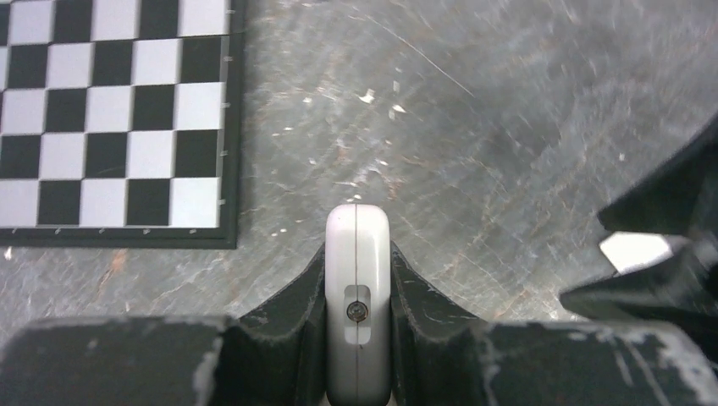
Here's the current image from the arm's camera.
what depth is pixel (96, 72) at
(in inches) about 10.9 in
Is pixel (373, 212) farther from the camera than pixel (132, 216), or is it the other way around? pixel (132, 216)
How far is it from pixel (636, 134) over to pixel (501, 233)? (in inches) about 4.6 in
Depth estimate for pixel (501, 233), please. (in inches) about 10.1 in
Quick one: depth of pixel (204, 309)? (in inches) about 10.8 in
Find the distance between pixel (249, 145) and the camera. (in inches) about 11.1 in
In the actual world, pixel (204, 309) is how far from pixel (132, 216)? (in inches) about 3.4 in
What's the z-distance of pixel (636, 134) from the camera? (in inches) about 10.0 in
